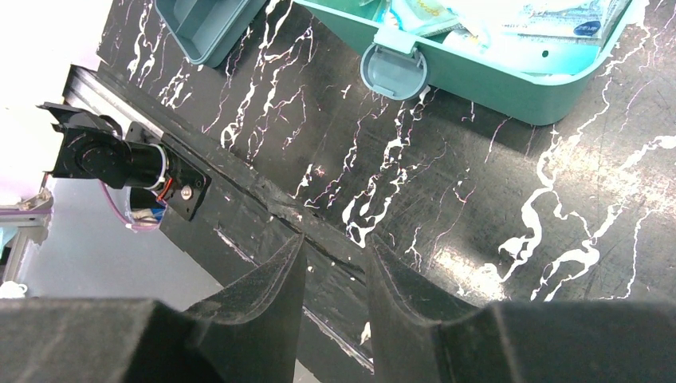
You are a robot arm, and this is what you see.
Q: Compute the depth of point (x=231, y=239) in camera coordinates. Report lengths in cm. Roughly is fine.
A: I'd estimate 44 cm.
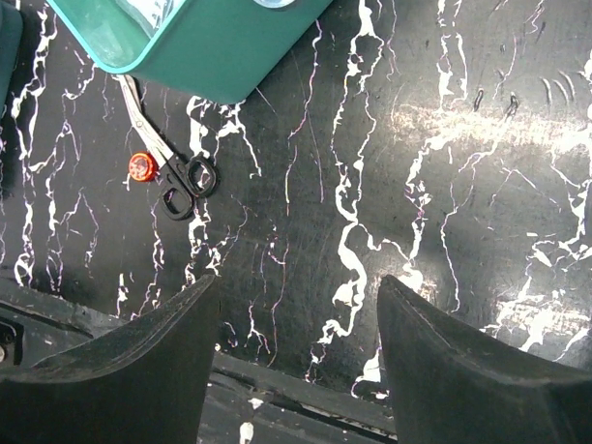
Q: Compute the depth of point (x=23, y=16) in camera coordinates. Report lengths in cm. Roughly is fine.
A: I'd estimate 42 cm.
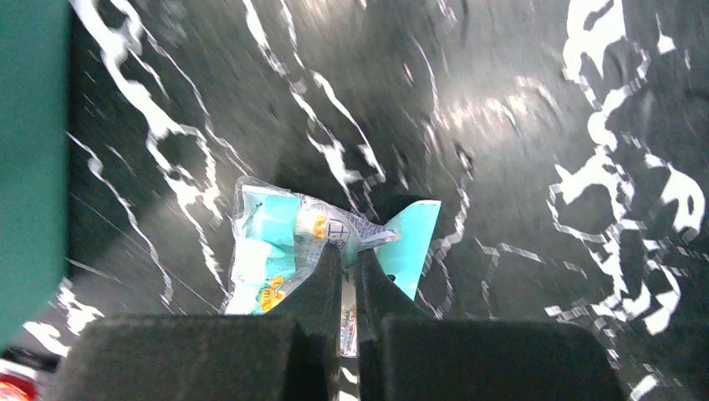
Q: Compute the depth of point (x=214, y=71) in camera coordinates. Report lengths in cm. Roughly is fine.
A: I'd estimate 12 cm.
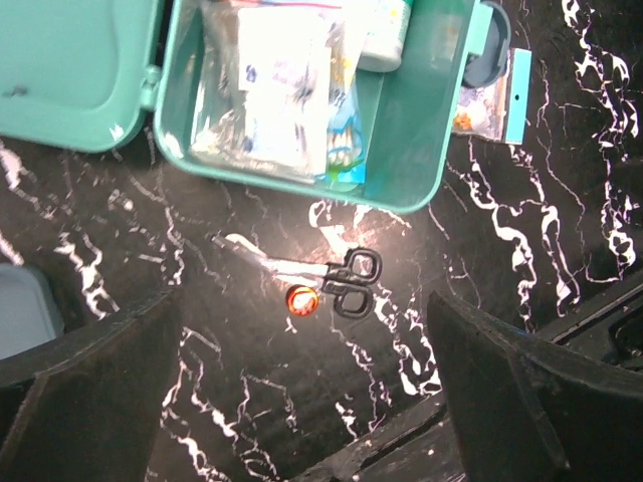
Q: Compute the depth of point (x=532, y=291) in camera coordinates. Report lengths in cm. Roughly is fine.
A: I'd estimate 42 cm.
